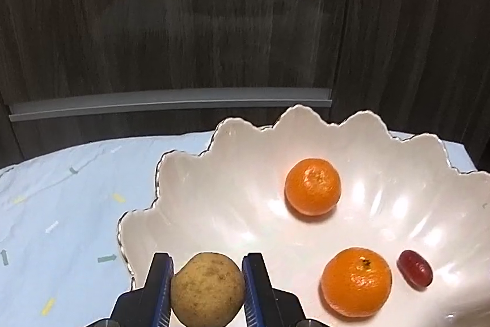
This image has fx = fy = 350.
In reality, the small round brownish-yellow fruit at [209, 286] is 2.5 centimetres wide.
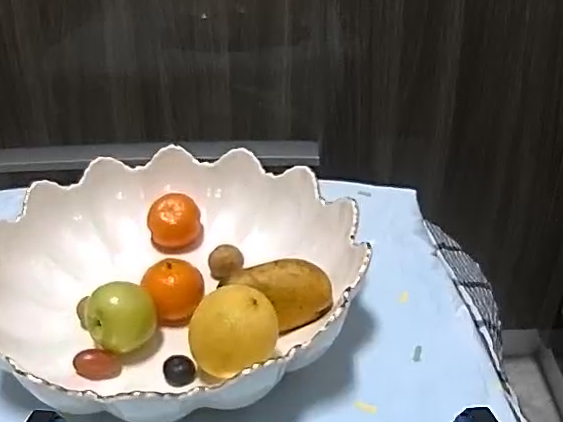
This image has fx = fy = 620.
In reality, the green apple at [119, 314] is 4.7 centimetres wide.
